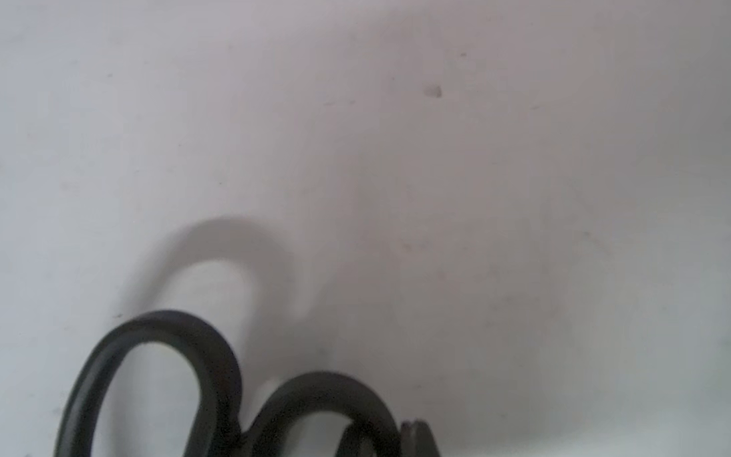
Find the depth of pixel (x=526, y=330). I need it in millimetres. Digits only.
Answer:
109
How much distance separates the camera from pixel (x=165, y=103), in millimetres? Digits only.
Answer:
107
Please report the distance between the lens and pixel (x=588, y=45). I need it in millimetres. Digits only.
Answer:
105
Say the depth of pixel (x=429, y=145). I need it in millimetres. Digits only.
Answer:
107
